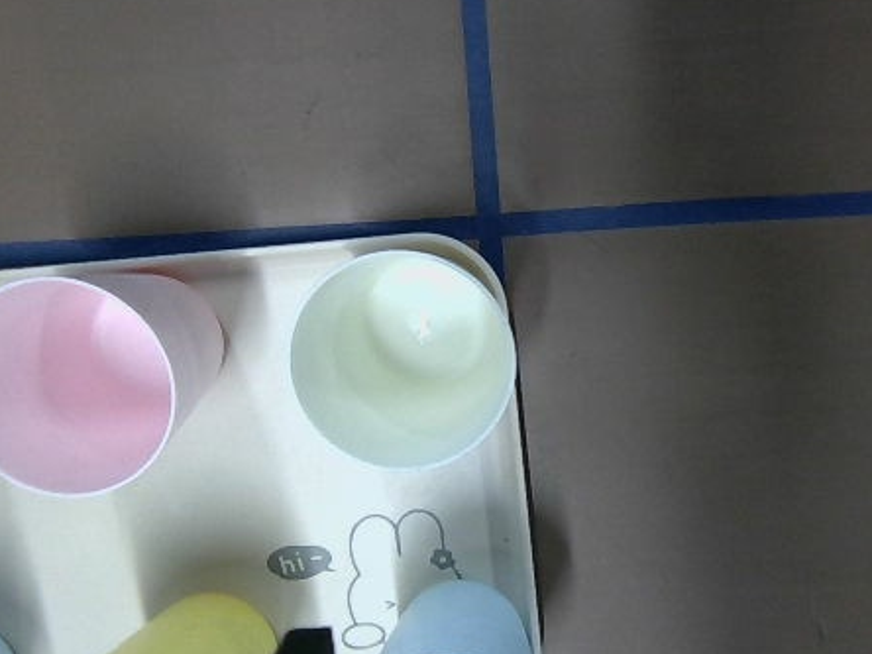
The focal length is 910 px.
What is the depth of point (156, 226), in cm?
35.5
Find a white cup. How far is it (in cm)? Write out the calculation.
Pixel: (403, 346)
Edges: (291, 360), (515, 360)
Size in the image = 515 - 291 = 224 px
Real size ≈ 8.2 cm
Depth = focal length × real size / size in the image = 910 × 8.2 / 224 = 33.3 cm
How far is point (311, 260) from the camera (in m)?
0.360
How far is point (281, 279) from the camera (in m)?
0.362
